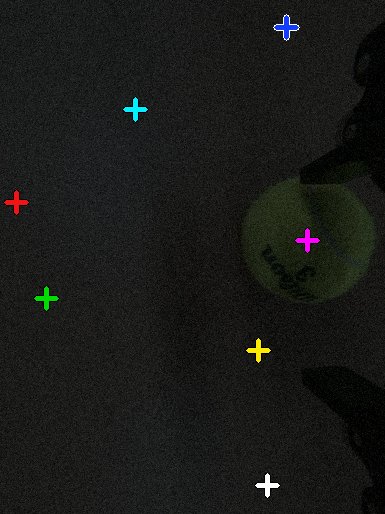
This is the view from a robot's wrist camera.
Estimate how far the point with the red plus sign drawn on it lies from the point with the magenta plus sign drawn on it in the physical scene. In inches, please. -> They're about 6.2 in apart.
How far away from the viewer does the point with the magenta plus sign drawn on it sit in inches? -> 5.8 in from the camera.
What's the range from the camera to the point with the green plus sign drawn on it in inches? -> Roughly 7.0 in from the viewpoint.
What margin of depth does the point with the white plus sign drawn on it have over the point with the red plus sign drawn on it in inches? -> That's about 1.2 in.
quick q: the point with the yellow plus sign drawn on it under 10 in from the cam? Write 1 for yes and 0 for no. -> 1
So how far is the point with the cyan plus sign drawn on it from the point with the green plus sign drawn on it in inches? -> I'd say 4.8 in.
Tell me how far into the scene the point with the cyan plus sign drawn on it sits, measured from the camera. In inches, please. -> Somewhere near 7.3 in.
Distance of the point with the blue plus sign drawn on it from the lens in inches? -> Maybe 7.8 in.
